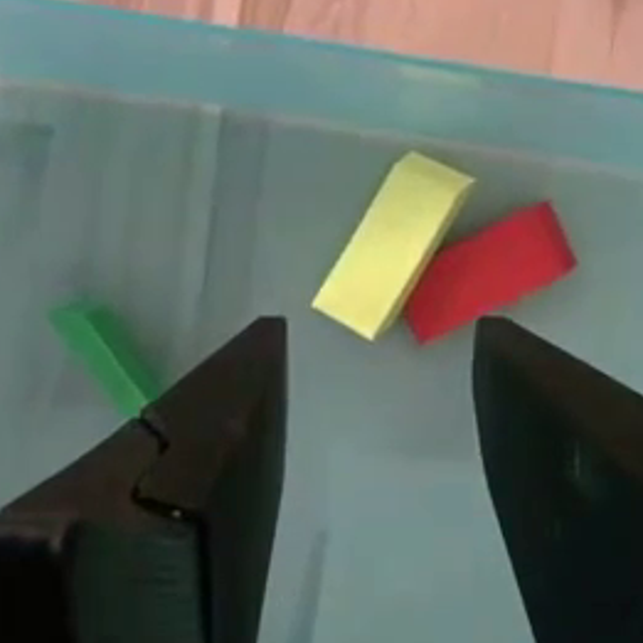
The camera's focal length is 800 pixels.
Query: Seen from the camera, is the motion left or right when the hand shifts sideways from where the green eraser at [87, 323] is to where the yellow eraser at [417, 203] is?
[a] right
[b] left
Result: [a]
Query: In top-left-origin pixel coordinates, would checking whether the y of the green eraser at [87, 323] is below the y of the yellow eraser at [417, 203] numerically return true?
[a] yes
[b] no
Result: [b]
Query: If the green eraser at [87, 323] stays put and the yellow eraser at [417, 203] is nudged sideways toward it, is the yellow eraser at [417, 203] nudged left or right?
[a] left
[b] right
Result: [a]
